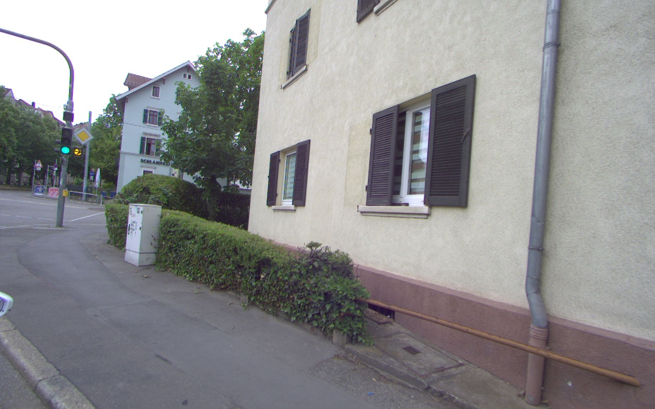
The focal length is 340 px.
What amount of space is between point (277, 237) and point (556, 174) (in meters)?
6.19

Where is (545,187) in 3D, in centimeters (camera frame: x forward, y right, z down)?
(264, 169, -20)

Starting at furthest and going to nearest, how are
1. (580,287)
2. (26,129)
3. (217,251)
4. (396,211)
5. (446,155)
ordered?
(26,129), (217,251), (396,211), (446,155), (580,287)

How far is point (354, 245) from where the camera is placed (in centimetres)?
514

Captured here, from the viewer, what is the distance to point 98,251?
697 centimetres

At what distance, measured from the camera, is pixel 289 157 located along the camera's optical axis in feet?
27.5

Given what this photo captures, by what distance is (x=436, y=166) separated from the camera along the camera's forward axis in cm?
376

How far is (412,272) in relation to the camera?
401 cm

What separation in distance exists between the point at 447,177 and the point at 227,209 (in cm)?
1059

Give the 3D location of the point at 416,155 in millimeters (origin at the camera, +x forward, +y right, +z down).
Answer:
(4499, 1164, -749)

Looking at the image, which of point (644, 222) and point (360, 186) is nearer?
point (644, 222)

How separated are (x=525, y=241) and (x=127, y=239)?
6.82 metres

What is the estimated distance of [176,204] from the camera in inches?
380

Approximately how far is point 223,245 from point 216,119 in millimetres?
7370

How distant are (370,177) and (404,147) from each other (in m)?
0.62

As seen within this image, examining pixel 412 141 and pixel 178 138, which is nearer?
pixel 412 141

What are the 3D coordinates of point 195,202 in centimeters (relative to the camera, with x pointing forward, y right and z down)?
(1143, -454, -37)

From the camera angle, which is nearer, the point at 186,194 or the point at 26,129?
the point at 186,194

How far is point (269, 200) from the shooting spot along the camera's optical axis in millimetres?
8738

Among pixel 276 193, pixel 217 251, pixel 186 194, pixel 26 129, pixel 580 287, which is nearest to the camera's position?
pixel 580 287

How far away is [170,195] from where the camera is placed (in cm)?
909

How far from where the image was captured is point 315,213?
640cm

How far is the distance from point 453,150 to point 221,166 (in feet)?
32.6
